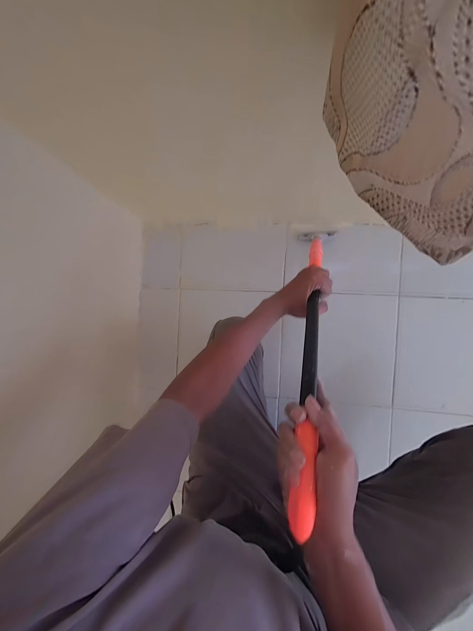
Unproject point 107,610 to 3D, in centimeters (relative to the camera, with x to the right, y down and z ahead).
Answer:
(-8.4, 19.2, 15.9)

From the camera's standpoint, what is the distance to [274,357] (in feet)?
2.334

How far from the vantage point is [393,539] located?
1.223 feet

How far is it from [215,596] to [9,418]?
0.508m

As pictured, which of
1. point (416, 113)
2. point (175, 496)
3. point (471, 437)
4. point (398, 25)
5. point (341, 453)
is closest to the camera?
point (398, 25)

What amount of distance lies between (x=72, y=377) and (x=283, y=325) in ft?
1.890

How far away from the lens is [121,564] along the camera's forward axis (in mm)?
186

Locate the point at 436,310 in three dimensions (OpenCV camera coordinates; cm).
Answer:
(65.6, -1.6, 80.2)

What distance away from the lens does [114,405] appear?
0.738 m

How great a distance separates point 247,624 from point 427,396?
891mm

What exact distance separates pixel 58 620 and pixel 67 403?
571 millimetres

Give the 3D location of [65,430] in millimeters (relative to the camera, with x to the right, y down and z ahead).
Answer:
(-423, 282, 603)

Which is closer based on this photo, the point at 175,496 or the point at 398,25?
the point at 398,25

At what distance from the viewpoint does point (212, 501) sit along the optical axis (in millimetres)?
424

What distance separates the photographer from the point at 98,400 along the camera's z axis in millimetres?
696

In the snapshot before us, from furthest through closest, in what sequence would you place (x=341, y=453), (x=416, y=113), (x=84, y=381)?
(x=84, y=381), (x=341, y=453), (x=416, y=113)

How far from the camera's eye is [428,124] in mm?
143

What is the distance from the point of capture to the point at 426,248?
197 mm

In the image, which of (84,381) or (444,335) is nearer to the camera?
(84,381)

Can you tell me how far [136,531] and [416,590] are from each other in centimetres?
42.0

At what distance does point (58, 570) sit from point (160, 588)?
79 millimetres

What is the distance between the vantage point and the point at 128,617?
0.162 m
